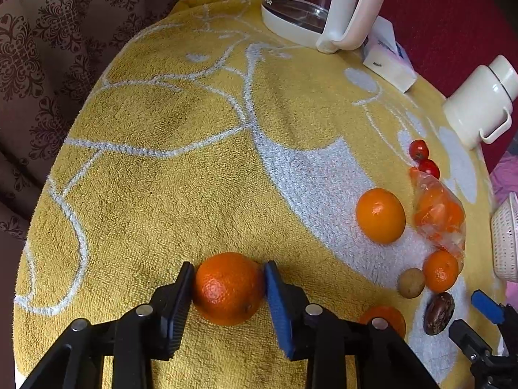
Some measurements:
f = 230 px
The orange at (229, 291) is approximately 4 centimeters in width.
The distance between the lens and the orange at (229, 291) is 10 centimeters.
